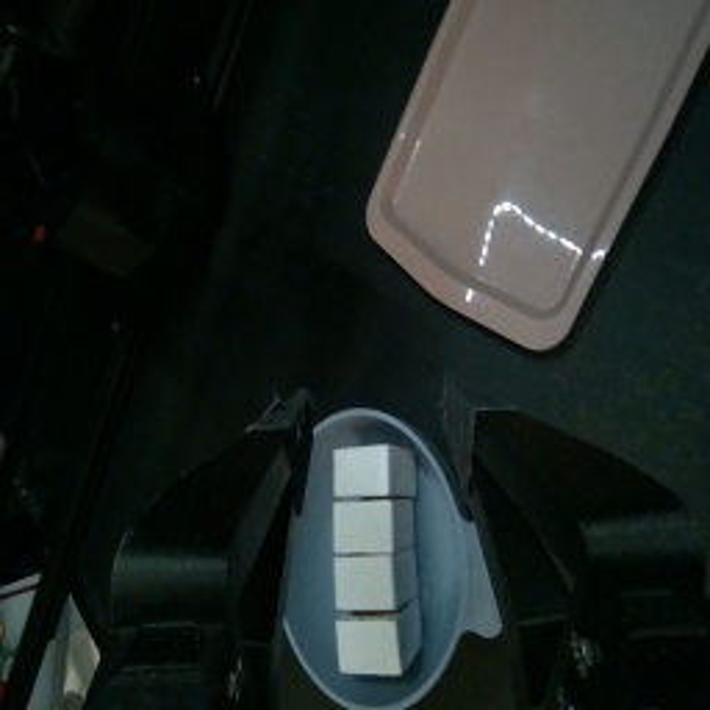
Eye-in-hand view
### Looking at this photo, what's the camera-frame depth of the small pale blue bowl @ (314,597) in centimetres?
26.5 cm

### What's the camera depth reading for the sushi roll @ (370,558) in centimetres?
23.8 cm

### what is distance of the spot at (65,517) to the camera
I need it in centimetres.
42.5 cm

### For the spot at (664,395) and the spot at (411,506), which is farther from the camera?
the spot at (411,506)

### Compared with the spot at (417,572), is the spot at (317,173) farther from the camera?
yes

